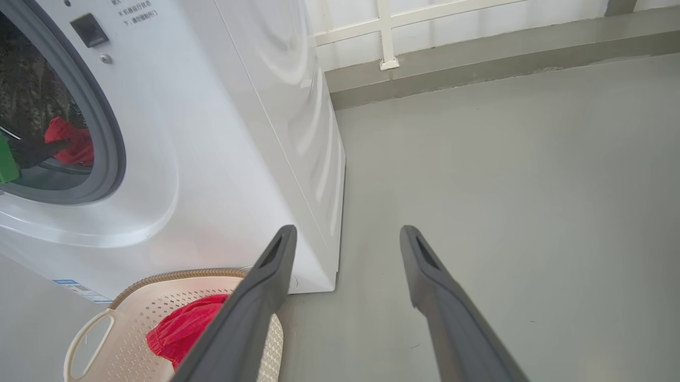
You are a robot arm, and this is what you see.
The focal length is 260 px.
Operator: Which sits closer to the camera, the white railing at (388,36) or the basket at (176,276), in this frame?
Robot: the basket
Operator: The spot at (397,171) — depth?
Robot: 68.8 cm
Operator: Report the depth value at the spot at (116,228).
Robot: 38.4 cm
Operator: How do the spot at (186,33) and the spot at (248,71) compare, which is closer to the camera?
Robot: the spot at (186,33)
Operator: Is the spot at (297,157) more than 21 cm from where the picture was taken? Write 1 for yes and 0 for no.
Robot: 1
